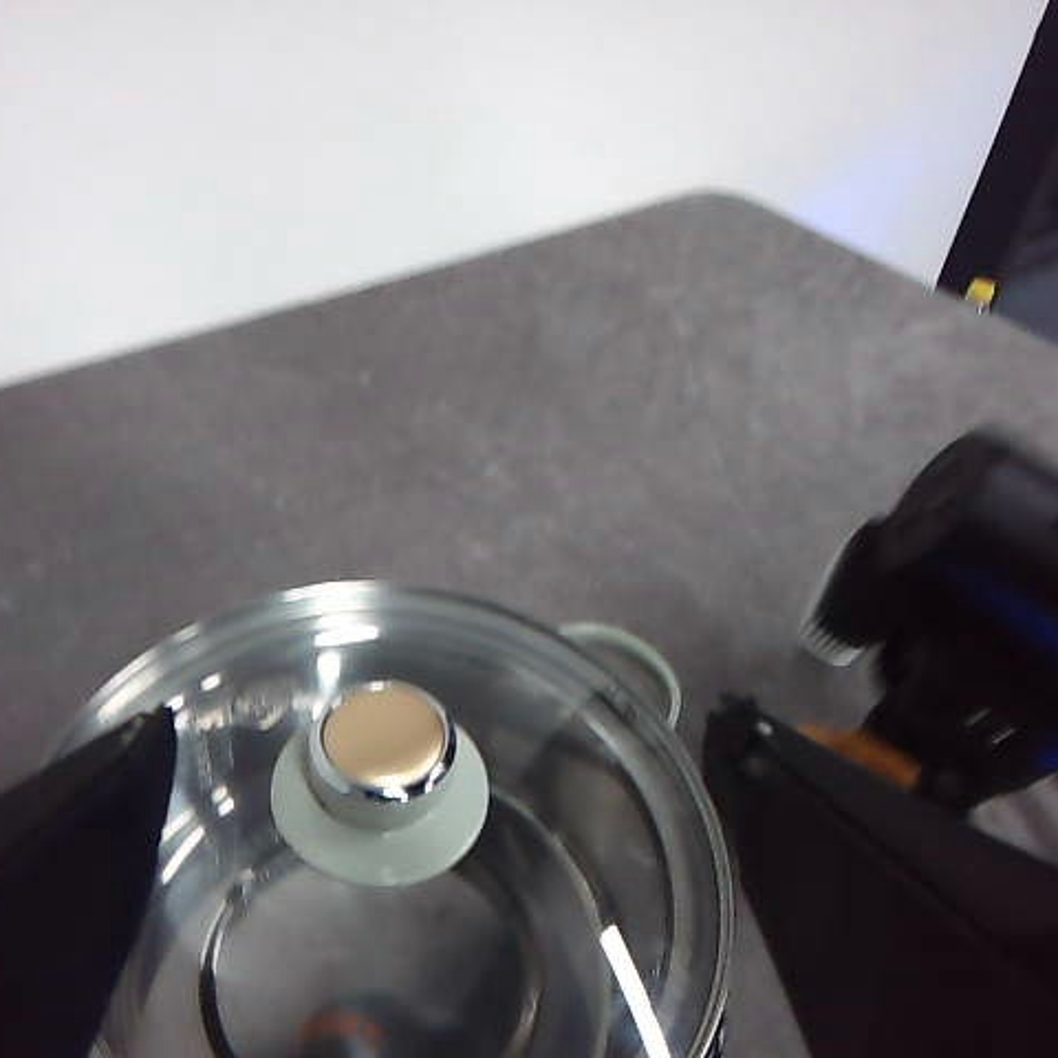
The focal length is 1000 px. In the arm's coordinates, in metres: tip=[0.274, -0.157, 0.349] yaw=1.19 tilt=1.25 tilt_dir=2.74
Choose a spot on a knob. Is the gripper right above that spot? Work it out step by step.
Knob: pixel (378, 750)
Going straight down, the gripper lands: below the picture
Gap right in the picture ≈ -0.013 m
Gap up in the picture ≈ 0.111 m
Picture right, in the arm's axes = (cos(yaw), sin(yaw)) = (cos(1.19), sin(1.19)) = (0.372, 0.928)
Picture up, in the arm's axes = (-sin(yaw), cos(yaw)) = (-0.928, 0.372)
Move = gap right * picture right + gap up * picture up = -0.013 * (0.372, 0.928) + 0.111 * (-0.928, 0.372) = (-0.108, 0.029) m
Goal = tip + move = (0.274, -0.157) + (-0.108, 0.029) = (0.166, -0.128) m
Distance to move = sqrt((-0.108)^2 + 0.029^2) = 0.112 m
Lined up (within 0.02 m)? 0.112 >= 0.02, so no
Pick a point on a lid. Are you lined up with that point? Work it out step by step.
Lid: pixel (404, 796)
Going straight down, the gripper lands: below the picture
Gap right in the picture ≈ -0.004 m
Gap up in the picture ≈ 0.096 m
Picture right, in the arm's axes = (cos(yaw), sin(yaw)) = (cos(1.19), sin(1.19)) = (0.372, 0.928)
Picture up, in the arm's axes = (-sin(yaw), cos(yaw)) = (-0.928, 0.372)
Move = gap right * picture right + gap up * picture up = -0.004 * (0.372, 0.928) + 0.096 * (-0.928, 0.372) = (-0.091, 0.032) m
Goal = tip + move = (0.274, -0.157) + (-0.091, 0.032) = (0.183, -0.125) m
Distance to move = sqrt((-0.091)^2 + 0.032^2) = 0.096 m
Lined up (within 0.02 m)? 0.096 >= 0.02, so no
